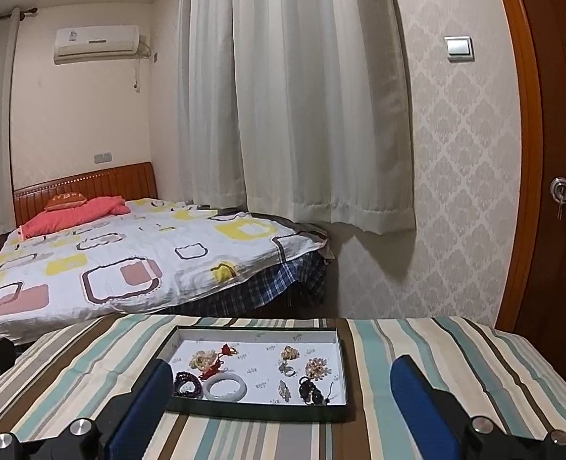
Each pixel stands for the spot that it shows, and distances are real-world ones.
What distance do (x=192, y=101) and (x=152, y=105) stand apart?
4.178 ft

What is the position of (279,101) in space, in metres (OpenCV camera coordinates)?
(-0.011, -0.514, 1.155)

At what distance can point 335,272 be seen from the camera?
127.2 cm

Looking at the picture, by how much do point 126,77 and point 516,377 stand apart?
3.389 m

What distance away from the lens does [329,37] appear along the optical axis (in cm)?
97.8

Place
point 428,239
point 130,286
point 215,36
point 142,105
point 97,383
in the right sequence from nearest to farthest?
point 97,383, point 130,286, point 428,239, point 215,36, point 142,105

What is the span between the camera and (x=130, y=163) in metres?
2.709

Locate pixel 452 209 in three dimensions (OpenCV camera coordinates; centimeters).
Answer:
(51.3, -7.9, 84.7)

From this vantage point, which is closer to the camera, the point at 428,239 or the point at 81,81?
the point at 428,239

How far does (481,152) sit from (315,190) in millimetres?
613

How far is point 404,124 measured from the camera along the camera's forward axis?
0.889m

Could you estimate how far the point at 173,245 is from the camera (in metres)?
1.125

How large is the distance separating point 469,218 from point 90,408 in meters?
1.030

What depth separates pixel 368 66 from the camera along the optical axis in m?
0.842

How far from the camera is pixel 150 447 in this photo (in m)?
0.313

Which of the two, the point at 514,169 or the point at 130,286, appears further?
the point at 130,286

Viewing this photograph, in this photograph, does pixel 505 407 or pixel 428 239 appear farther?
pixel 428 239

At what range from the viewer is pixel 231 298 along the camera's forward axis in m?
1.038

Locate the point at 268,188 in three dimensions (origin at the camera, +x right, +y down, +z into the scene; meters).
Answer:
(-0.064, -0.185, 1.372)

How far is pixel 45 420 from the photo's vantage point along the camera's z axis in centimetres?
32.1

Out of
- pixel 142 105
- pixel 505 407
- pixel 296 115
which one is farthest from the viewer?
pixel 142 105

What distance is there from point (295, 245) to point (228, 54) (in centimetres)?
105.3

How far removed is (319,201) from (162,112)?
2021 mm
